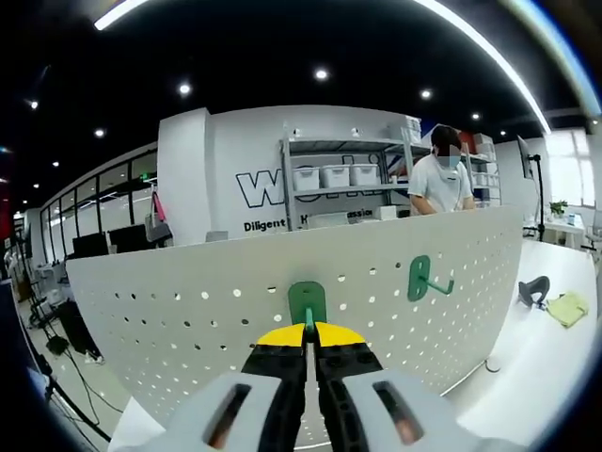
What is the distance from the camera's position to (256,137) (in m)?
2.39

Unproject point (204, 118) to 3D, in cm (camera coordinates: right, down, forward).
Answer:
(-128.2, -141.9, 198.7)

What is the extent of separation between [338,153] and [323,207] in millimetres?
786

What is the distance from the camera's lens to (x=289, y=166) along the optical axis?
1.86 m

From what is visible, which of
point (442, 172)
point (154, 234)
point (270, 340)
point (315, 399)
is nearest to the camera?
point (270, 340)

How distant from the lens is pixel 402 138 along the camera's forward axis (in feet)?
7.00

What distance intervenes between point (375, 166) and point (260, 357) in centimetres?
228.0

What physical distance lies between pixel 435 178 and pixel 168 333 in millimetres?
1544

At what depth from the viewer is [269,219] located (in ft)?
8.35

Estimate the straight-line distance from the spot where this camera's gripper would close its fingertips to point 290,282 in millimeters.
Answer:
21

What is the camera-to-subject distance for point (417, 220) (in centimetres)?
15.0

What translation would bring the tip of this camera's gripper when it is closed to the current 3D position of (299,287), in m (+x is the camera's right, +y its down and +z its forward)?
(-0.002, -0.013, 0.003)

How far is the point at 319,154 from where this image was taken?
2541 mm

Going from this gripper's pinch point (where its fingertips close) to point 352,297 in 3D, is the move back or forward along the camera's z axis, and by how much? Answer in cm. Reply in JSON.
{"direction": "forward", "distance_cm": 2.3}

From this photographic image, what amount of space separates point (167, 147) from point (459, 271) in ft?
9.30

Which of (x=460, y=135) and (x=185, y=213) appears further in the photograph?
(x=460, y=135)

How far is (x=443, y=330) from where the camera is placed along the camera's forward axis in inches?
7.04

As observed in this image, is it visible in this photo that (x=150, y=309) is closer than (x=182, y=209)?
Yes

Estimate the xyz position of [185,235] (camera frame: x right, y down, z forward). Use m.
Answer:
(-1.447, 0.065, 2.086)

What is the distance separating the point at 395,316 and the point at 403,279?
0.127 feet

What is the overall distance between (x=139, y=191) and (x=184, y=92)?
1.96m

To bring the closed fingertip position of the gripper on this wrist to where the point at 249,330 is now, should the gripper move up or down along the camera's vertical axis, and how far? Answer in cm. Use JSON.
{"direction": "down", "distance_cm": 2.7}

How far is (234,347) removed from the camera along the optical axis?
13.8cm

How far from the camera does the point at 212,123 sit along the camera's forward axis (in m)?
2.24

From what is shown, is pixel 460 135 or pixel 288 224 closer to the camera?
pixel 288 224

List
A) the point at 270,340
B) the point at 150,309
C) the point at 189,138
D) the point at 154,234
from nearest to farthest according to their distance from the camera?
the point at 270,340 → the point at 150,309 → the point at 154,234 → the point at 189,138

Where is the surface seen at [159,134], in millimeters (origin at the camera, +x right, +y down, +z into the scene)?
(-1941, -1274, 1871)
